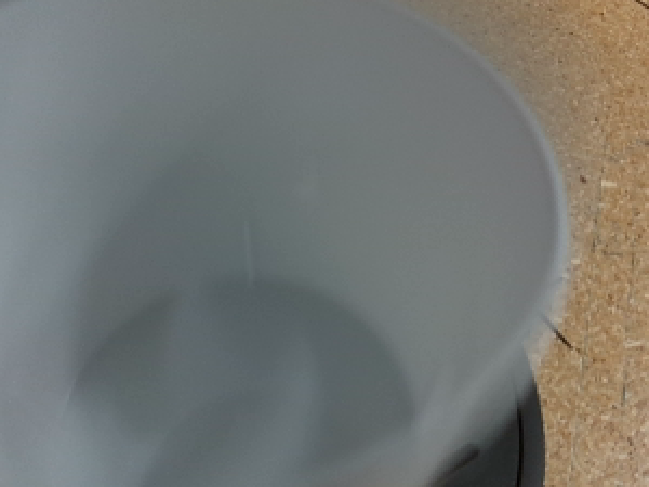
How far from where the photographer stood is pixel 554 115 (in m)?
0.239

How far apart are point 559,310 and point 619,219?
1.71 inches

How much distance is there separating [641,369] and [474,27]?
0.499 feet

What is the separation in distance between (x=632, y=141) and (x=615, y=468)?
0.120m

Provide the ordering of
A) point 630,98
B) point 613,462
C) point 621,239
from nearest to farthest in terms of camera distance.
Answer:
point 613,462
point 621,239
point 630,98

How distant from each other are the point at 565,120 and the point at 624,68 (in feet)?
0.136

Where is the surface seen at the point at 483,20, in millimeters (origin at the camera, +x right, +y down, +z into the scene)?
(65, -91, 270)

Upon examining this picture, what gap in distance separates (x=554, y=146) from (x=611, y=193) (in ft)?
0.084

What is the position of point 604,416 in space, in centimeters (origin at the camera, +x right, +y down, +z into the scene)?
(7.2, 4.5, 17.1)

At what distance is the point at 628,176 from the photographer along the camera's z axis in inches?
8.74

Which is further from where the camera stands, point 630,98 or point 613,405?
point 630,98

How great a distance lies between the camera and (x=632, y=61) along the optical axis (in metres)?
0.257

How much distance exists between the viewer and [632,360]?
0.181 metres

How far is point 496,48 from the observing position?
0.853 feet

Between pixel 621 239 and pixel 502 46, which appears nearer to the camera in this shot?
pixel 621 239

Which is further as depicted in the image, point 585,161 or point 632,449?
point 585,161

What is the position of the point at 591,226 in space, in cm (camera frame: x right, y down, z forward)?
(8.4, -0.5, 20.9)

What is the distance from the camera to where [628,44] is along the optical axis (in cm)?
26.3

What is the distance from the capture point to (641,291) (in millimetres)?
195

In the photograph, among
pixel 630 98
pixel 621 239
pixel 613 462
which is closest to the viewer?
pixel 613 462

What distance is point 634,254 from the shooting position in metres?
0.203

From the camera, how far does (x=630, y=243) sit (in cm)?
20.5

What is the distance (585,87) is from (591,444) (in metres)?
0.140
